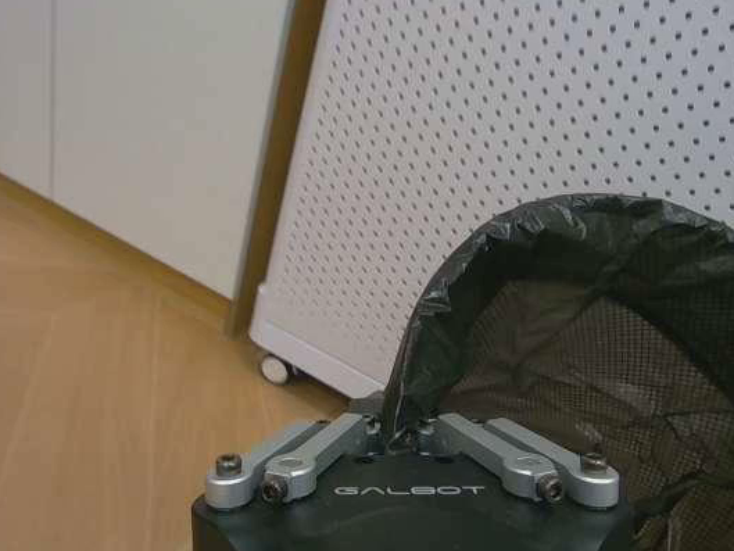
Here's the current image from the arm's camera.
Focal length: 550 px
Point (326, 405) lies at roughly 76.7 cm from the camera.
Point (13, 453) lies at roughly 56.2 cm from the camera.
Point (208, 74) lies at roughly 69.2 cm from the camera.
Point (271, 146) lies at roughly 69.3 cm from the camera.
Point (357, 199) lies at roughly 62.4 cm from the camera.
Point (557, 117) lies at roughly 50.5 cm from the camera.
